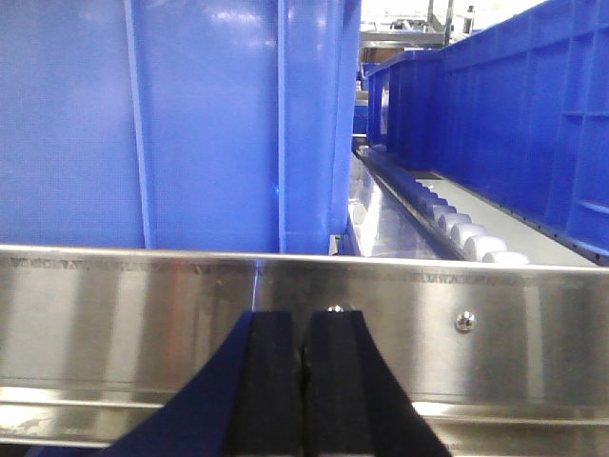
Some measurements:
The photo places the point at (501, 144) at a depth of 400 mm.
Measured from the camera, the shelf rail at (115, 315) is 219 mm away.
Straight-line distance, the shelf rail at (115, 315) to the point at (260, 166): 96 mm.
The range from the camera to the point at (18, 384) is 220 mm.
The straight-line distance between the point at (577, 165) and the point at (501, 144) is 127 mm.
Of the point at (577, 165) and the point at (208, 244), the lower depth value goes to the point at (208, 244).
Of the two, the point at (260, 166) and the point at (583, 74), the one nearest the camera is the point at (260, 166).
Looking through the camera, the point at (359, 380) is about 83 mm away.
